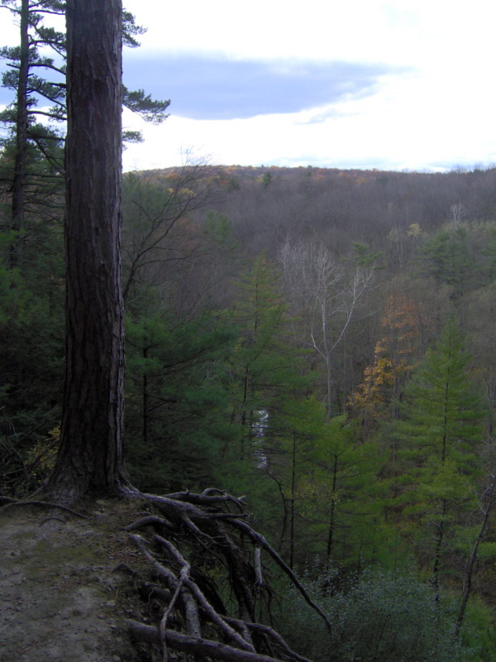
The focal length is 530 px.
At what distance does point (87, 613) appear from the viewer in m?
2.31

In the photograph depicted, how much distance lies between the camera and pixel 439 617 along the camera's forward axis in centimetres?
825

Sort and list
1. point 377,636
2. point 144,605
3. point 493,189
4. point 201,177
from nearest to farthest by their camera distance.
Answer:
point 144,605 < point 377,636 < point 201,177 < point 493,189

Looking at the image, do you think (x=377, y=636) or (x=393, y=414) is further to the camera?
(x=393, y=414)

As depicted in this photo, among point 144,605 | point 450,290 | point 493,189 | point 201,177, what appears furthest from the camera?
point 493,189

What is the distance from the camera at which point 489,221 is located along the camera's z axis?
2267 inches

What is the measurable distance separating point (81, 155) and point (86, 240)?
1.86 ft

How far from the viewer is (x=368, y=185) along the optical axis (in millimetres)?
79000

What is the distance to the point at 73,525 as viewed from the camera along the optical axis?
3062mm

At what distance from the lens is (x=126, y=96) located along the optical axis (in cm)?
1217

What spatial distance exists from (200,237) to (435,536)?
1776cm

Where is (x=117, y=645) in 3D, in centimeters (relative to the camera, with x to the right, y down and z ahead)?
(-54, 130, 217)

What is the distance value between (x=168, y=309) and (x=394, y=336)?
80.5ft

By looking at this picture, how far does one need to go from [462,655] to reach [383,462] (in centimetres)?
1077

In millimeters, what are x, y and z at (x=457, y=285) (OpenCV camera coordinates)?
(16609, -3636, 41625)

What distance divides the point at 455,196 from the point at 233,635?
76661 mm

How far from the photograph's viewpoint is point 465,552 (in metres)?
16.8

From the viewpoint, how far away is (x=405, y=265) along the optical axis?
48344 millimetres

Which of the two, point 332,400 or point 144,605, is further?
point 332,400

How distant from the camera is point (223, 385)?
14.6 m

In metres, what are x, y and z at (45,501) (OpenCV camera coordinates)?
(-1.26, 1.06, 3.27)

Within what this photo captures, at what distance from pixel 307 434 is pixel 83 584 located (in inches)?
553
